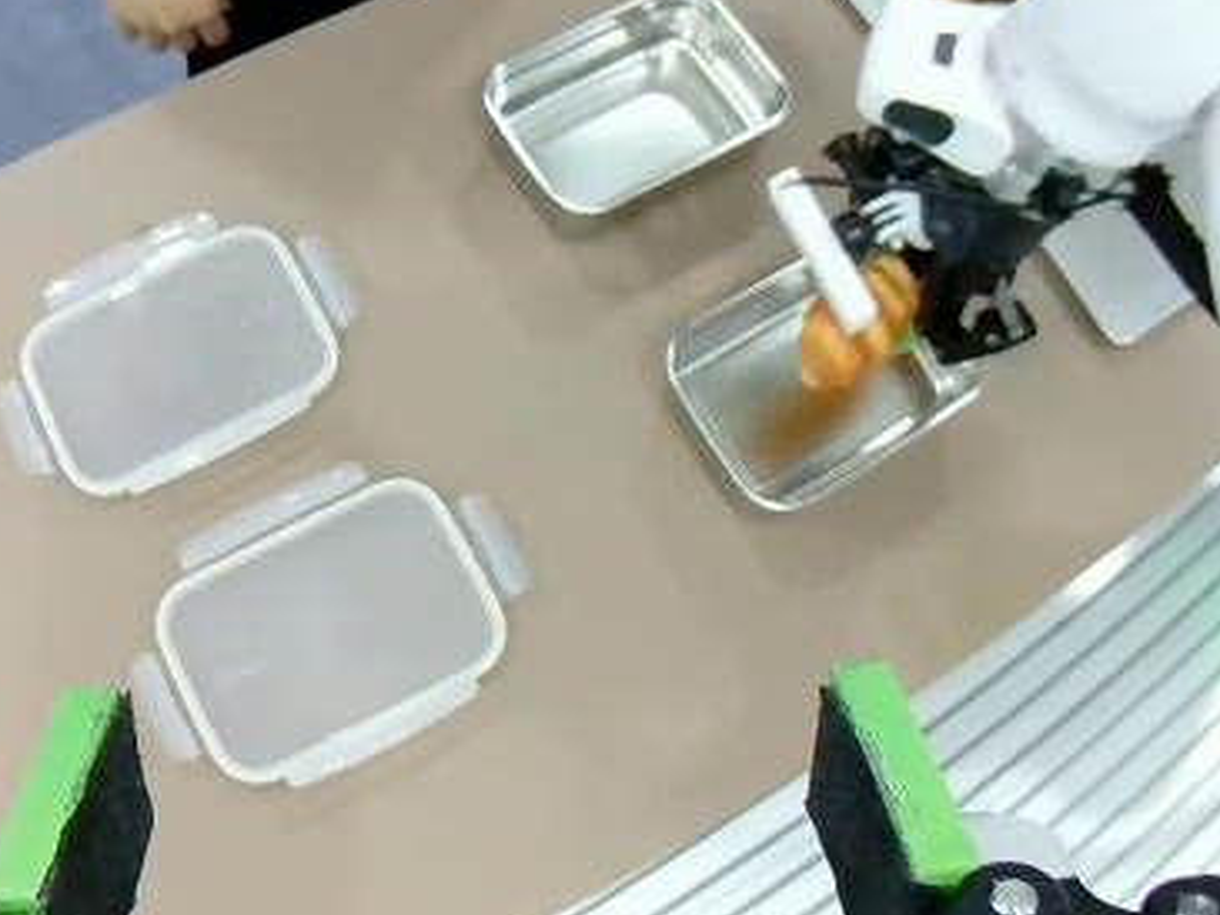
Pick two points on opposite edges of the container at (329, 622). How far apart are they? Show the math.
Physical size ≈ 16.5 cm
Opposite edges: (263, 502), (387, 750)
Apparent size = √((387 - 263)² + (750 - 502)²) = 277 px
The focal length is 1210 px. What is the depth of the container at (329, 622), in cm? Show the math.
Distance = focal length × physical size / apparent size = 1210 × 16.5 / 277 = 72.1 cm
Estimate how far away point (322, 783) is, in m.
0.662
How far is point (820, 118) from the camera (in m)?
0.831
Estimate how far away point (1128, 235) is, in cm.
80.7
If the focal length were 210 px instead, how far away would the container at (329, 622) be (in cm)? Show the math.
Distance = focal length × physical size / apparent size = 210 × 16.5 / 277 = 12.5 cm
